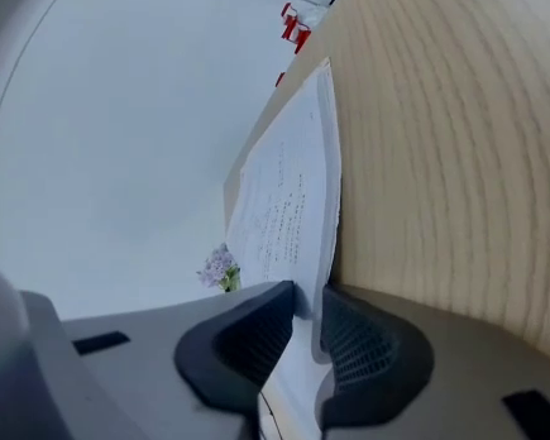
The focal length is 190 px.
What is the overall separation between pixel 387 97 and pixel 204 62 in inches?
43.40

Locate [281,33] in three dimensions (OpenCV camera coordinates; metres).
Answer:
(-0.014, -1.164, 0.882)

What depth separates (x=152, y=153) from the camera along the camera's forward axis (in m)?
0.743

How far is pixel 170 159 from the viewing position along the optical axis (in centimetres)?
76.8

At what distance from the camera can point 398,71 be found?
0.059 m

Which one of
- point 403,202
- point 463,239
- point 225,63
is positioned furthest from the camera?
point 225,63

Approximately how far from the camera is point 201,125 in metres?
0.800

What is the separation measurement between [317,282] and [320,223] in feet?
0.118

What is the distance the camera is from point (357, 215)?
0.108 m

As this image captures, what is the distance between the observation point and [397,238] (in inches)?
2.86

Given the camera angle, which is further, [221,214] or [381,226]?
[221,214]

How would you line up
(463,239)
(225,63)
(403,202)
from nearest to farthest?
(463,239) < (403,202) < (225,63)

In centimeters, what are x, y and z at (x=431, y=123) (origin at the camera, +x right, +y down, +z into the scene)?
(5.9, -3.6, 5.1)

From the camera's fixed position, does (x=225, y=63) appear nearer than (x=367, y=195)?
No

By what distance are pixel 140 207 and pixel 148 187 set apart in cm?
8.8

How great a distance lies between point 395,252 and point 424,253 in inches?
0.56

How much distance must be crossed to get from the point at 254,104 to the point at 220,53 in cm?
35.8

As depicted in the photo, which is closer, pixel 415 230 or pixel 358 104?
pixel 415 230

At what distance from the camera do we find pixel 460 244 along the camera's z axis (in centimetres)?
4.7

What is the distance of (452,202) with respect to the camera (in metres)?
0.049

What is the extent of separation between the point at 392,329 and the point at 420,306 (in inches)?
1.23

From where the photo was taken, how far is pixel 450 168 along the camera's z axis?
0.048 meters

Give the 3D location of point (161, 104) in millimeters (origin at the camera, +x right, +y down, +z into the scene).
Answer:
(-539, -498, 736)
